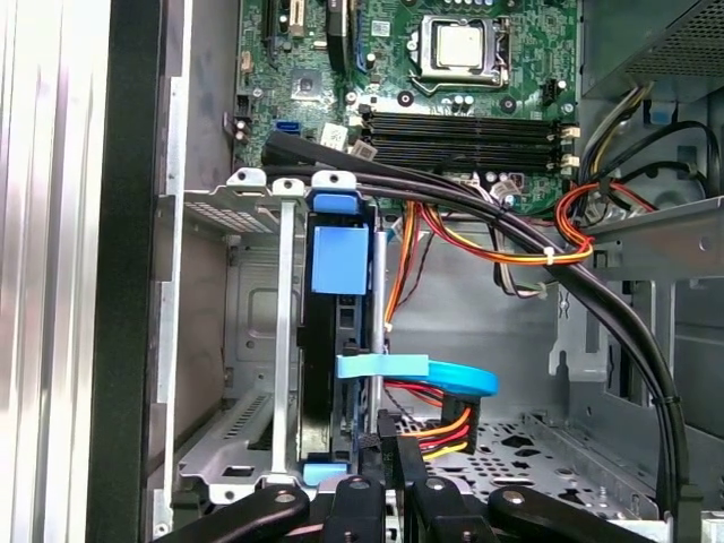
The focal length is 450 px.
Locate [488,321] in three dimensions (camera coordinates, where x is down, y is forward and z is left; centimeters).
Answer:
(3.3, 33.3, -9.3)

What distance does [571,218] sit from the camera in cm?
30.6

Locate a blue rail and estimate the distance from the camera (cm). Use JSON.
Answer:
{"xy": [339, 261], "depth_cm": 17.4}

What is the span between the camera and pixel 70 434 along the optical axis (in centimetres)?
32.3

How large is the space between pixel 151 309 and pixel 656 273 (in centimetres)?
24.1

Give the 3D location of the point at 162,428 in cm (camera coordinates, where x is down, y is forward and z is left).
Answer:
(5.5, 16.3, 7.4)

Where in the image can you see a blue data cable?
(454, 379)

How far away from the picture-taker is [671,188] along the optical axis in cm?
33.3

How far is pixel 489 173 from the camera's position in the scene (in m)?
0.311

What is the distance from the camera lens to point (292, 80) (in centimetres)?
31.6

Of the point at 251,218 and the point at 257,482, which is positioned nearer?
the point at 257,482

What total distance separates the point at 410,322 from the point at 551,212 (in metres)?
0.127

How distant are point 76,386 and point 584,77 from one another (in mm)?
438

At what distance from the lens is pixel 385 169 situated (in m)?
0.248

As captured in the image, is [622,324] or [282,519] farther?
[622,324]

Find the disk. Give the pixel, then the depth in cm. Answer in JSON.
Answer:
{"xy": [322, 363], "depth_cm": 17.8}

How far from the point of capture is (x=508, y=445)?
0.277 m

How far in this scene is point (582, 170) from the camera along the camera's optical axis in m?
0.314

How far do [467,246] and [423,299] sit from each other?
94 millimetres

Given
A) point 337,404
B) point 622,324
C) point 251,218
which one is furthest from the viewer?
point 251,218
